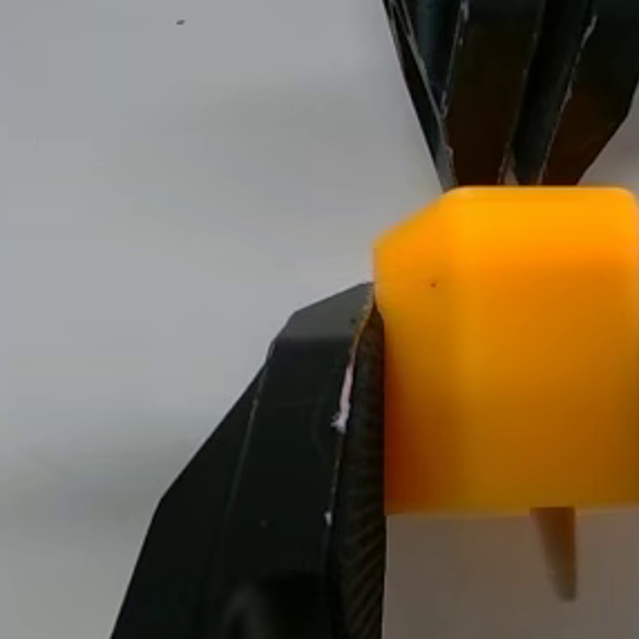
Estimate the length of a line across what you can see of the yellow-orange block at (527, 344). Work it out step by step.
Physical size ≈ 3.0 cm
Opposite edges: (519, 187), (536, 511)
Size in pixels = √((536 - 519)² + (511 - 187)²) = 324 px
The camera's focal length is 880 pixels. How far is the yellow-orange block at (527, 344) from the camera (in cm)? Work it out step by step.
Distance = focal length × physical size / size in pixels = 880 × 3.0 / 324 = 8.1 cm
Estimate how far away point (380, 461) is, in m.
0.081
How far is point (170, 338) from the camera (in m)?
0.105
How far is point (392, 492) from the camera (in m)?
0.082
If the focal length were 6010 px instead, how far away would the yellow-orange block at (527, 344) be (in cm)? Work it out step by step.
Distance = focal length × physical size / size in pixels = 6010 × 3.0 / 324 = 55.6 cm
